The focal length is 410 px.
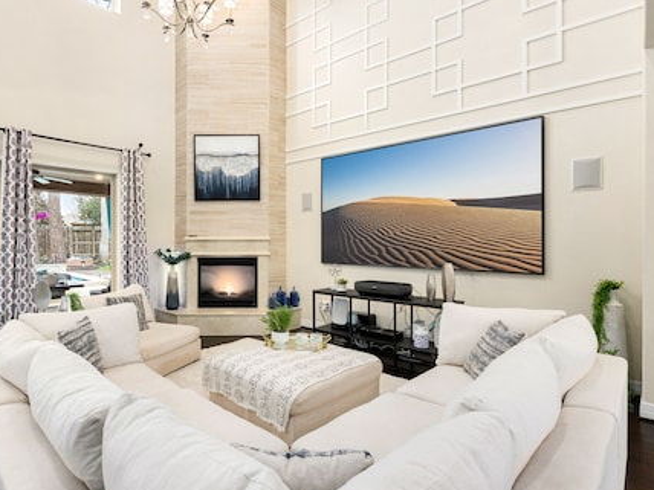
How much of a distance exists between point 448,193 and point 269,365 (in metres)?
2.64

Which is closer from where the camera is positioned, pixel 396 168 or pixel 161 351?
pixel 161 351

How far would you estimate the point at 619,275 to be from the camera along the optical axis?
3.48 meters

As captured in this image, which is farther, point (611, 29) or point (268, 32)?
point (268, 32)

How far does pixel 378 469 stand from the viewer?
0.86 metres

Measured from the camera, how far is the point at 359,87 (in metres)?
4.99

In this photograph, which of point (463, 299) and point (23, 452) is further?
point (463, 299)

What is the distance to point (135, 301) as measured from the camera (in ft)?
11.7

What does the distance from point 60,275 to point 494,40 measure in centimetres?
552

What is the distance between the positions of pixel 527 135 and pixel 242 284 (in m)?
3.74

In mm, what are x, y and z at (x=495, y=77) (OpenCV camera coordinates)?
(1559, -1588, 4005)

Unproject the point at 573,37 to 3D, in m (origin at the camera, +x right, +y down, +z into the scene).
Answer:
(2.03, -1.74, 3.62)

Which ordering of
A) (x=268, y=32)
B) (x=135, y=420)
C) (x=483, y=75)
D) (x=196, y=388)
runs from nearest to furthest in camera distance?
(x=135, y=420) → (x=196, y=388) → (x=483, y=75) → (x=268, y=32)

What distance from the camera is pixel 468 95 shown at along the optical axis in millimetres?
4175

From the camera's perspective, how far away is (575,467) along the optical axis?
1.31 metres

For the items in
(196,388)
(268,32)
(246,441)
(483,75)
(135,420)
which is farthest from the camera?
(268,32)

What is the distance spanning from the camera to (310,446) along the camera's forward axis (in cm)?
176

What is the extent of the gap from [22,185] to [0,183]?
23 centimetres

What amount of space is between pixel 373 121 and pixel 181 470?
4585 mm

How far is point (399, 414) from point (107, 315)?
6.71 ft

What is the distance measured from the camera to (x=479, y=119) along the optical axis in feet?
13.5

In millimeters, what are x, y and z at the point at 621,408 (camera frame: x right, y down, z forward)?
(1189, 669, 1820)

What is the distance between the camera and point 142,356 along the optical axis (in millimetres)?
3200
